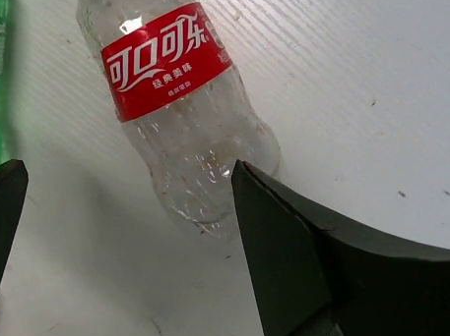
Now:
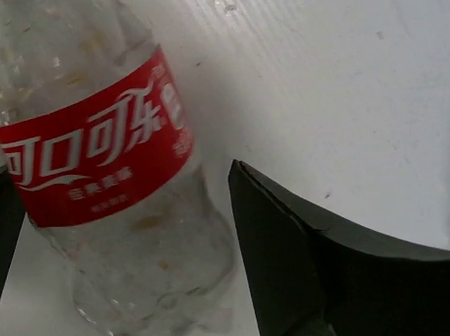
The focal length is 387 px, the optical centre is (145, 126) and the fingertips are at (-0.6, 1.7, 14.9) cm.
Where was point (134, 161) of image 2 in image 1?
[192, 59]
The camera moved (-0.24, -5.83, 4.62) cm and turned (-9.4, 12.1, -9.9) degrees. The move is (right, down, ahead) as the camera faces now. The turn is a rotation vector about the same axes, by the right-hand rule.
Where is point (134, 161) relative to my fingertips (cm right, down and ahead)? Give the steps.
Match in image 1: (192, 59)
Lens distortion: small
Corrected for the turn = (192, 59) rotated by (9.4, -12.1, 9.9) degrees = (127, -6)
Disparity in y = -6 - 161 = -167 px
Pixels from centre = -6 - 126 = -132 px
Depth = (focal length · move down - pixels from centre · move ahead) / disparity = (387 · (-5.83) - (-132) · 4.62) / (-167) = (-2256.21 - (-609.84)) / (-167) = -1646.37 / (-167) = 9.9 cm
Right of the camera = (x - centre x) · depth / focal length = (134 - 145) · 9.9 / 387 = -0.3 cm
Down from the camera = (y - centre y) · depth / focal length = (161 - 126) · 9.9 / 387 = 0.9 cm
Offset = (right, down, depth) - fingertips = (-0.3, 0.9, 9.9) - (-0.6, 1.7, 14.9) = (0.3, -0.8, -5.0) cm
Between the fingers? no
